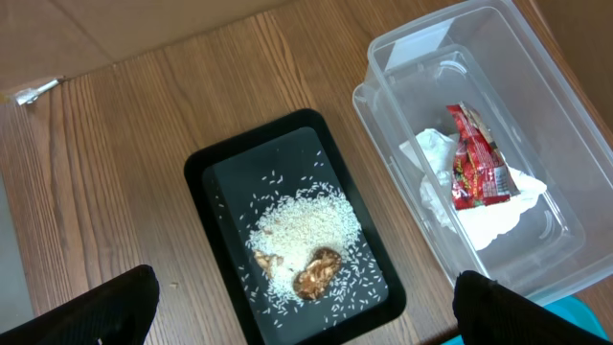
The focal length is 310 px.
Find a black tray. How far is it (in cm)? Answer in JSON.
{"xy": [283, 147], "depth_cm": 42.3}
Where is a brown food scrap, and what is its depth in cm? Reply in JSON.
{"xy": [313, 279], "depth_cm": 38.0}
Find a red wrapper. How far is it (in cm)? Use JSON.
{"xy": [484, 186], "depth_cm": 35.9}
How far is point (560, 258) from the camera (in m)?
0.401
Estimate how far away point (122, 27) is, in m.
0.390
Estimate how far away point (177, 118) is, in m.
0.431
